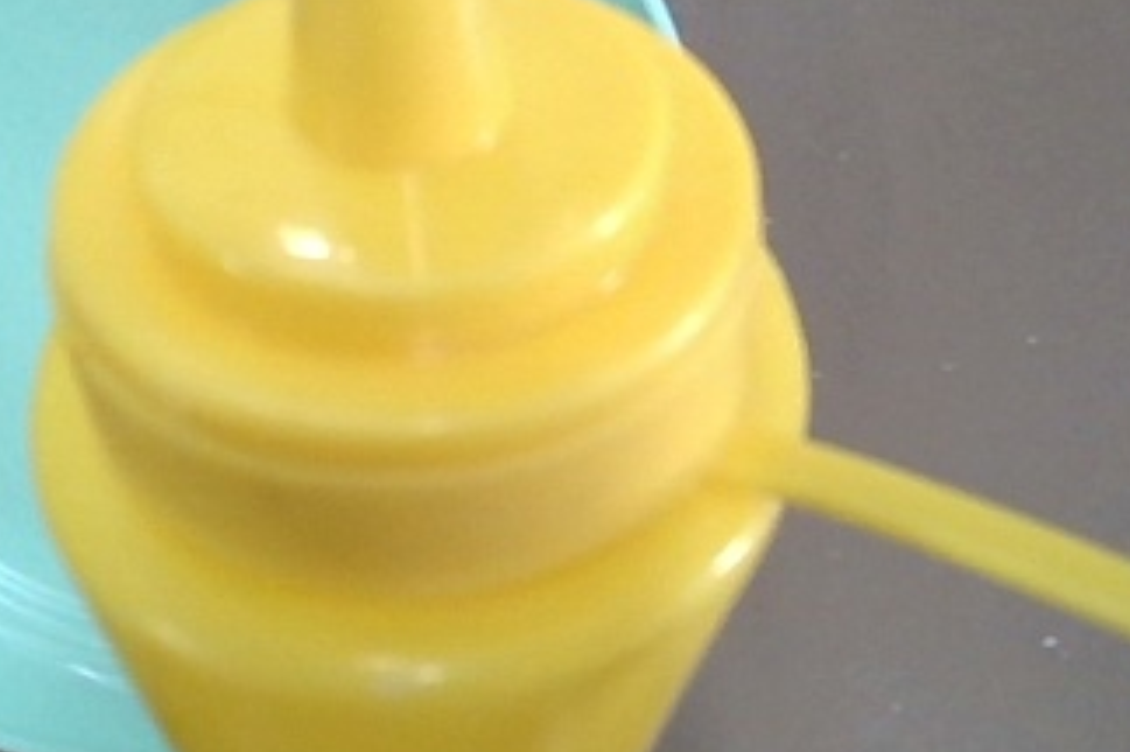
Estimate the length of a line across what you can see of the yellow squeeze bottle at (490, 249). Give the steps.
True size ≈ 5.1 cm
Edges: (40, 480), (740, 121)
Size in pixels = √((740 − 40)² + (480 − 121)²) = 787 px
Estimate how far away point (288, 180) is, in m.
0.079
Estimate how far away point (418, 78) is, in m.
0.079
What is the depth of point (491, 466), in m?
0.078
